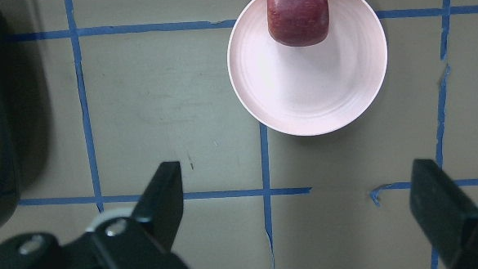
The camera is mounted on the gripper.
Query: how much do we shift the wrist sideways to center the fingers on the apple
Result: Right 0.5 inches
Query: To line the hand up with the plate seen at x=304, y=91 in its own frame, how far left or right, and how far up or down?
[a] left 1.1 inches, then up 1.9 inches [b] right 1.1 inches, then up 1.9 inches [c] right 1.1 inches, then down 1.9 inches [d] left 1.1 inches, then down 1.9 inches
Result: c
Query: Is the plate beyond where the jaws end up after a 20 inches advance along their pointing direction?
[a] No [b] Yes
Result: a
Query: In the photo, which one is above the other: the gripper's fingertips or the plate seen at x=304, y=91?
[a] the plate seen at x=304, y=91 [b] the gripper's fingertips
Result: a
